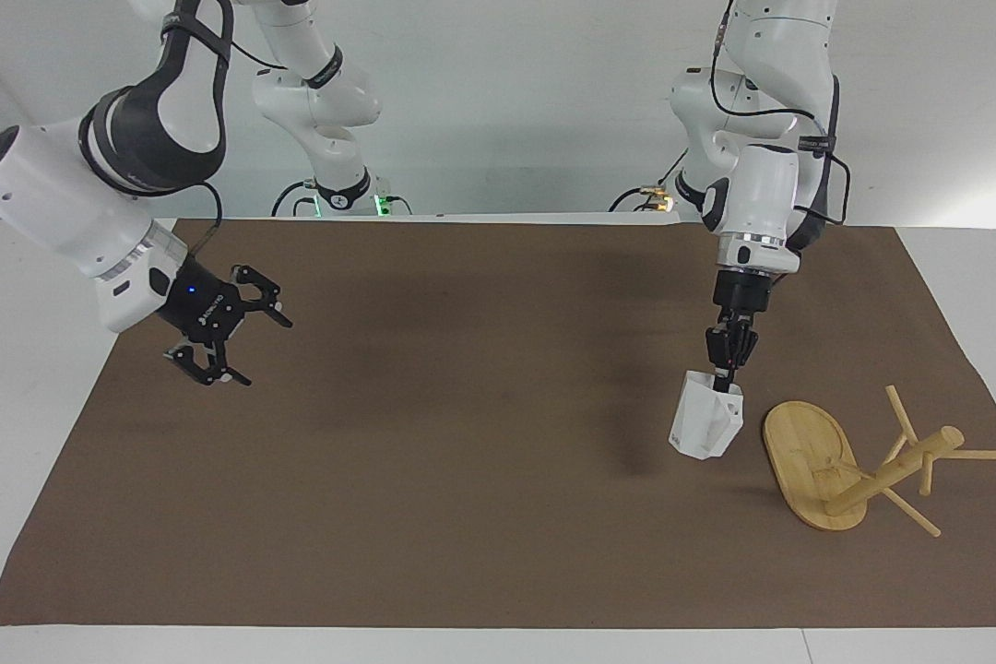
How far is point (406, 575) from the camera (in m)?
0.821
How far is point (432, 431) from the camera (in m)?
0.955
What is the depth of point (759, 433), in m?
0.954
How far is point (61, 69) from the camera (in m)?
1.553
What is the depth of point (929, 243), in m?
1.241
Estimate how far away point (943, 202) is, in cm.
204.2
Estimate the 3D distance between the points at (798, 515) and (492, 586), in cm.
48.1
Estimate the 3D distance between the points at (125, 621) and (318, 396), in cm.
40.3
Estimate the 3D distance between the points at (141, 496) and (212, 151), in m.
0.600
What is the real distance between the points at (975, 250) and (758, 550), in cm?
90.4
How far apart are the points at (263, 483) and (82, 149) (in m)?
0.538
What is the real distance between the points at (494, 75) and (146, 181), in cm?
123.9
